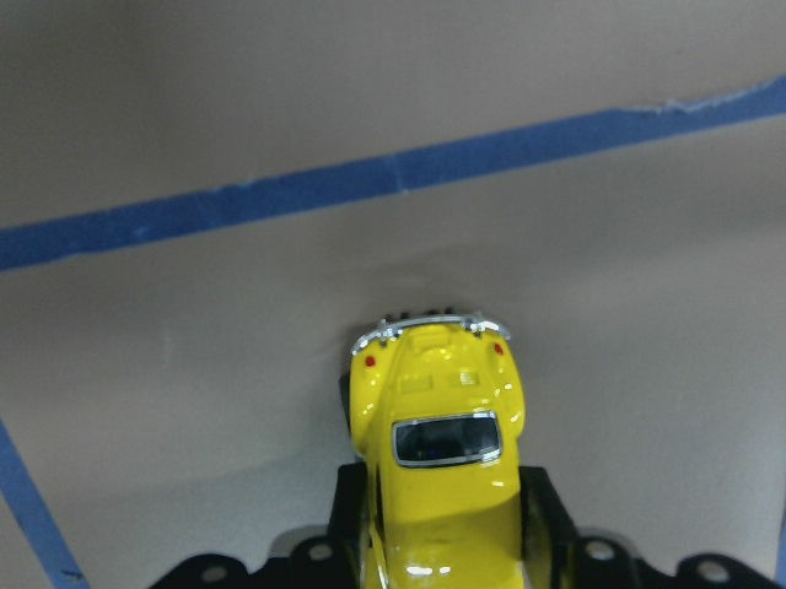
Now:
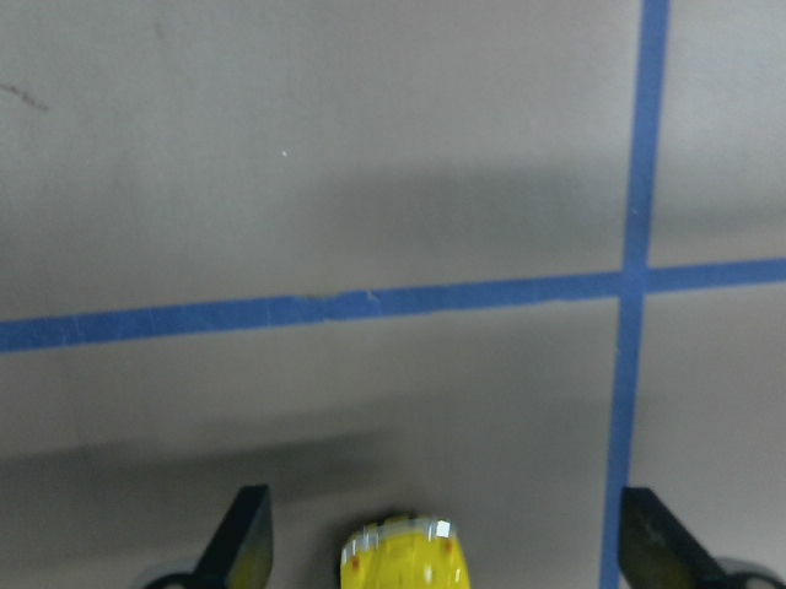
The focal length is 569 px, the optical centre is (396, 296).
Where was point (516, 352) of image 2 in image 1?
out of view
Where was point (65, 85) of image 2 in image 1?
out of view
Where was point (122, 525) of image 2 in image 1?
out of view
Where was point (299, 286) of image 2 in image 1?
out of view
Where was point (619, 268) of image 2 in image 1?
out of view
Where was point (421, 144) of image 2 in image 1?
out of view
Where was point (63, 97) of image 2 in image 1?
out of view
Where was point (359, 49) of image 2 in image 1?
out of view
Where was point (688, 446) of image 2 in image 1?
out of view
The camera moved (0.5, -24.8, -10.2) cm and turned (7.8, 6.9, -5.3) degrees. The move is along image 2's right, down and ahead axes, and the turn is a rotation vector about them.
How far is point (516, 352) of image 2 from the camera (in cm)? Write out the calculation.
Same point in image 1: out of view, so can't triangulate
Estimated depth ≈ 20.5 cm
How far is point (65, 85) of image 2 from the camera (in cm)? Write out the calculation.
Same point in image 1: out of view, so can't triangulate
Estimated depth ≈ 15.8 cm
